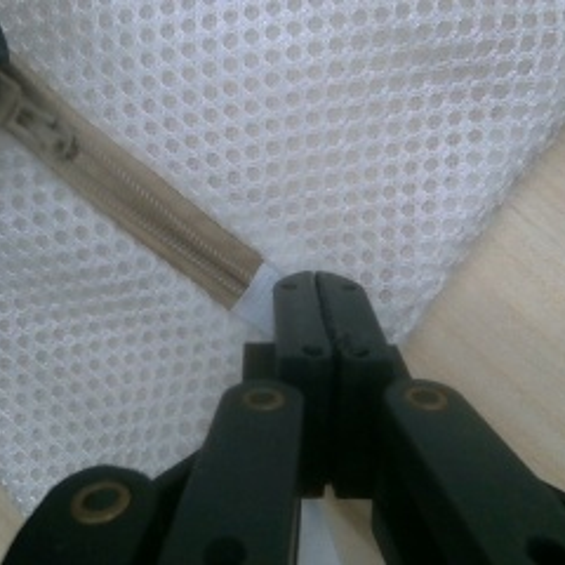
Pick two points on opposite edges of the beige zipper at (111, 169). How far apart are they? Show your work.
Real size ≈ 1.4 cm
Endpoints: (87, 202), (125, 151)
Size in pixels = √((125 - 87)² + (202 - 151)²) = 64 px
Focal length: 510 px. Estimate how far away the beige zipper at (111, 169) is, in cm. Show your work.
Distance from the camera = focal length × real size / size in pixels = 510 × 1.4 / 64 = 11.2 cm
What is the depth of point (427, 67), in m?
0.101
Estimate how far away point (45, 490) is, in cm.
11.1
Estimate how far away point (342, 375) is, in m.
0.068
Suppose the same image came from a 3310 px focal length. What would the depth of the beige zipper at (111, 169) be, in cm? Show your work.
Distance from the camera = focal length × real size / size in pixels = 3310 × 1.4 / 64 = 72.4 cm
